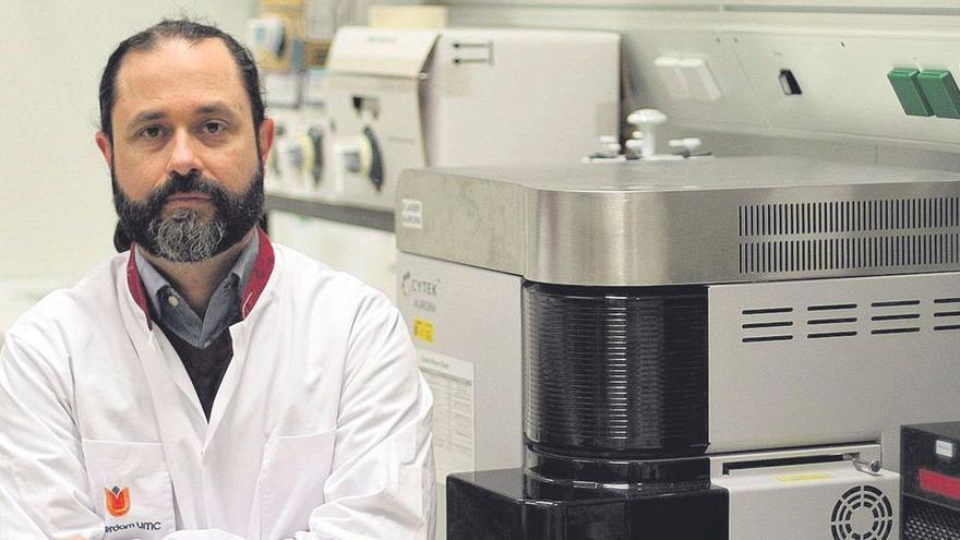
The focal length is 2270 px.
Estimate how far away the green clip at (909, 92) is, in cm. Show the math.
Opposite edges: (900, 67), (916, 116)
Physical size ≈ 5.9 cm
Apparent size = sqrt((916 - 900)^2 + (116 - 67)^2) = 52 px
Distance from the camera = focal length * physical size / apparent size = 2270 * 5.9 / 52 = 257.6 cm
